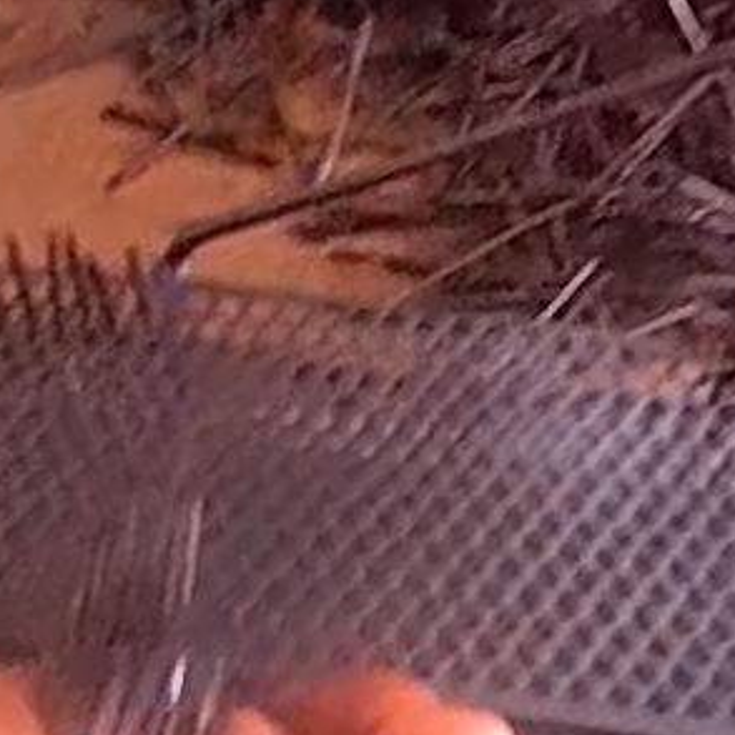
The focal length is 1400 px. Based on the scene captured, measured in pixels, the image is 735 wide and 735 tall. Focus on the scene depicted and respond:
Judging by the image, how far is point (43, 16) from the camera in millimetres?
748

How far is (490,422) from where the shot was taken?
488 millimetres

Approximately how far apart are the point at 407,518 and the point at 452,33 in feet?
1.043

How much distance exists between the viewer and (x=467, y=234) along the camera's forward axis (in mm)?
637

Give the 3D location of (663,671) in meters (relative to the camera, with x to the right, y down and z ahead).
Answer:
(0.090, 0.091, 0.441)

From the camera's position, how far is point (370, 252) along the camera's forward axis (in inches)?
24.94

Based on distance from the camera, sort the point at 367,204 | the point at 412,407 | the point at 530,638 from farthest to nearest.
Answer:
the point at 367,204 > the point at 412,407 > the point at 530,638

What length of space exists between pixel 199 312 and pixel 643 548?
0.580 feet

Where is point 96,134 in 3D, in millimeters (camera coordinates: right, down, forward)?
(-137, -118, 700)

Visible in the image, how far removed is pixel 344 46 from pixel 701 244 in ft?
0.678

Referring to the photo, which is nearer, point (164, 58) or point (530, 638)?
point (530, 638)

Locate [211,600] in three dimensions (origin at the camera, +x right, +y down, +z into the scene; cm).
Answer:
(-4.9, 7.2, 44.9)

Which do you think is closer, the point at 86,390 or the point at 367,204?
the point at 86,390

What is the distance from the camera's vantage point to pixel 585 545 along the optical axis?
46.3 centimetres

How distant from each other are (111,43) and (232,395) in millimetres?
305

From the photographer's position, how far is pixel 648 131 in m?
0.633

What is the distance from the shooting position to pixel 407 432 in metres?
0.487

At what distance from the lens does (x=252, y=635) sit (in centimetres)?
44.1

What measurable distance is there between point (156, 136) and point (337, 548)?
0.304m

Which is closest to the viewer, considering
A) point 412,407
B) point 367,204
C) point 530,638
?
point 530,638

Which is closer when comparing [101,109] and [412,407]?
[412,407]

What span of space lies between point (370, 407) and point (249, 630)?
0.309 ft

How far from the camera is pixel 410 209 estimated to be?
0.650m
